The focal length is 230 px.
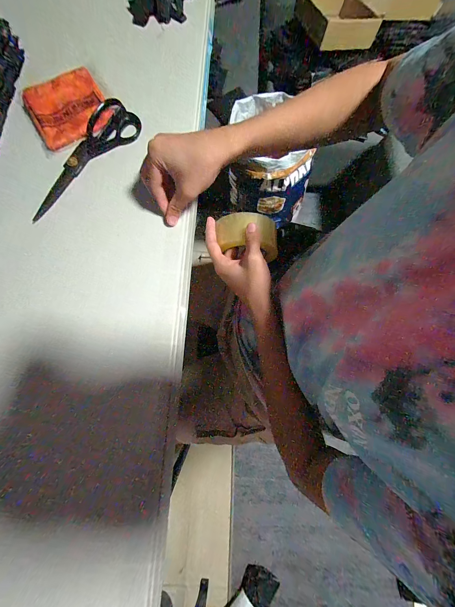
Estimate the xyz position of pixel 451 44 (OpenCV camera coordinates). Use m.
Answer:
(0.199, -0.230, 0.208)

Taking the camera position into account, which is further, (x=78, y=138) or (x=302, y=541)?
(x=302, y=541)

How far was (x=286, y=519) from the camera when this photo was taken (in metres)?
0.915

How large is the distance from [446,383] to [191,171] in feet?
1.083

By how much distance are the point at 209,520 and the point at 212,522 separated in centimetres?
1.5

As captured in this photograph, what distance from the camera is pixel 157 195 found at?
13.45 inches

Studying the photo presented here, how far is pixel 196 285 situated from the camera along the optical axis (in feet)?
1.733

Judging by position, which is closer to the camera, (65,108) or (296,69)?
(65,108)

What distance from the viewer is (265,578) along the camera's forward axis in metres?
0.860

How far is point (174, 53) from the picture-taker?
1.515 ft

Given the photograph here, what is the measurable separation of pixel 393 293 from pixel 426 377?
6.7 centimetres

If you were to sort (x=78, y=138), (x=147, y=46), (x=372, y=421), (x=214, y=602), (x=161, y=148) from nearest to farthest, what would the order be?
(x=372, y=421) → (x=161, y=148) → (x=78, y=138) → (x=147, y=46) → (x=214, y=602)

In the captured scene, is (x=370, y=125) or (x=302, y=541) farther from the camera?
(x=302, y=541)

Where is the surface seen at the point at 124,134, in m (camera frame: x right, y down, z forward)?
(-0.170, -0.280, 0.387)

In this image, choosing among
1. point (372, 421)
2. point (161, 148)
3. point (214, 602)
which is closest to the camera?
point (372, 421)

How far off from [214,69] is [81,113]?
2.155ft

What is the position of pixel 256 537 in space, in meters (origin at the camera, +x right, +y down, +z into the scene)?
(0.109, 0.893, 0.893)

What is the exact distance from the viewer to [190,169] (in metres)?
0.299

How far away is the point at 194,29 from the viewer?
0.450 m

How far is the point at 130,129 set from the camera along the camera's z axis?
0.390 m

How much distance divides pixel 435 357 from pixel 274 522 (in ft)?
3.609

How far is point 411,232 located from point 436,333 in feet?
0.270

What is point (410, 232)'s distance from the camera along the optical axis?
190mm
